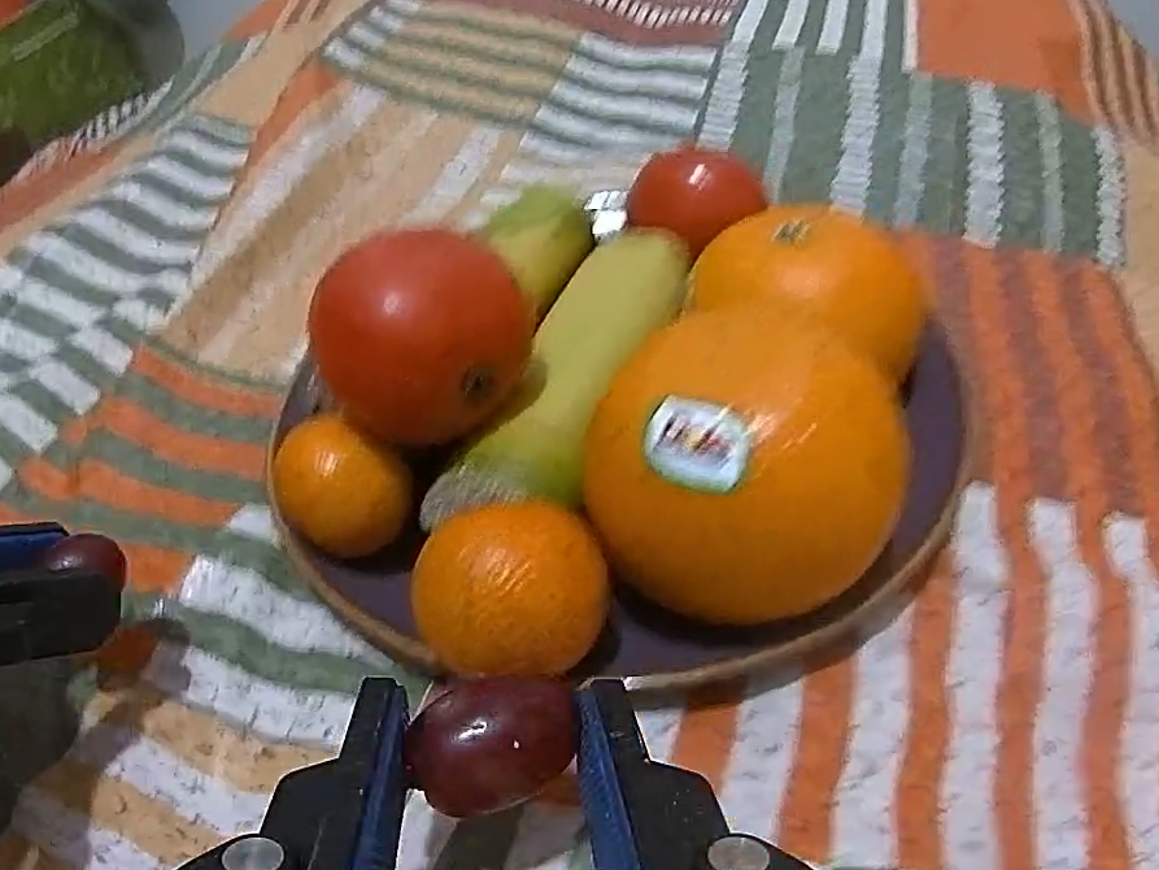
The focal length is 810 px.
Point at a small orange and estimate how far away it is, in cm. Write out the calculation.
Location: (510, 581)
Edges: (412, 588), (609, 588)
Span in the image = 609 - 412 = 197 px
True span ≈ 3.7 cm
Distance = focal length * true span / span in the image = 810 * 3.7 / 197 = 15.2 cm
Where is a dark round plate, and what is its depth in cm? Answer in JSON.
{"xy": [648, 646], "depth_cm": 15.7}
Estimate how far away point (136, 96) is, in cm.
142.9
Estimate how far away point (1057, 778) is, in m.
0.134
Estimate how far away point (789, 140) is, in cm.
33.6
